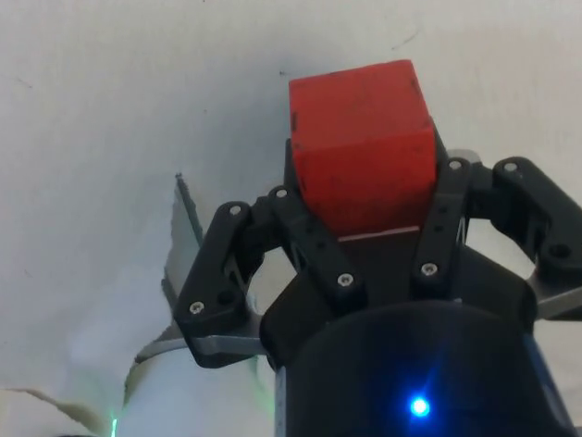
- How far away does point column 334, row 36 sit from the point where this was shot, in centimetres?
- 32.9 cm
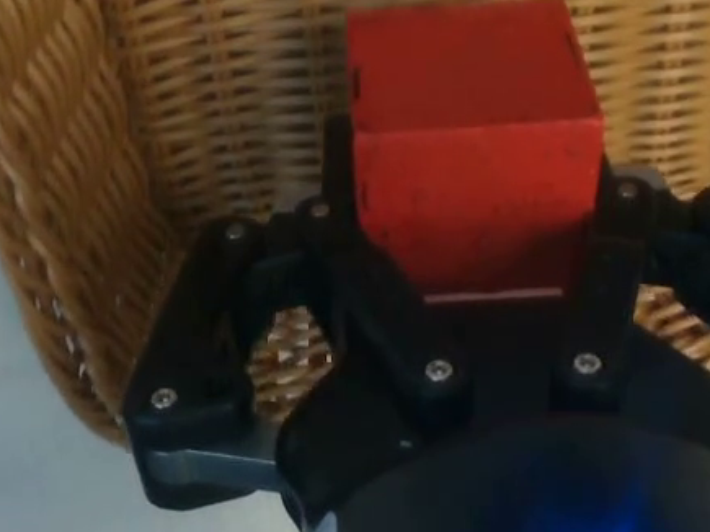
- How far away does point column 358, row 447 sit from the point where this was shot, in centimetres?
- 13.6 cm
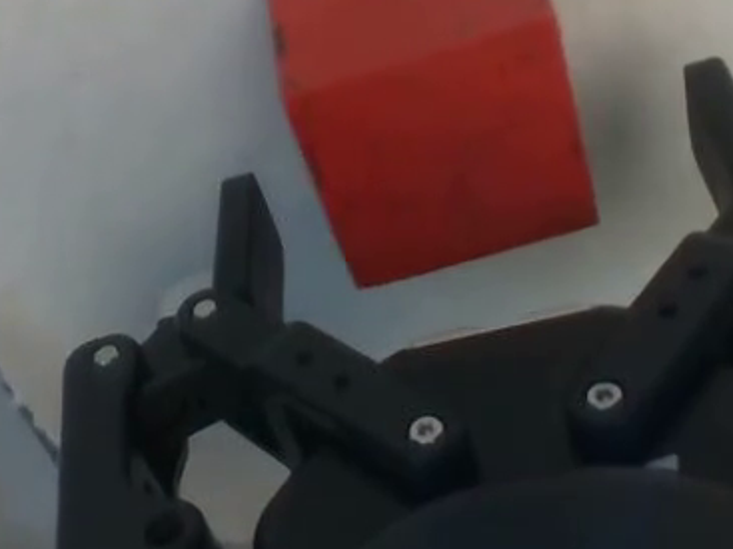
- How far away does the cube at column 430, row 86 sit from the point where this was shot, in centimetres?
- 21.0 cm
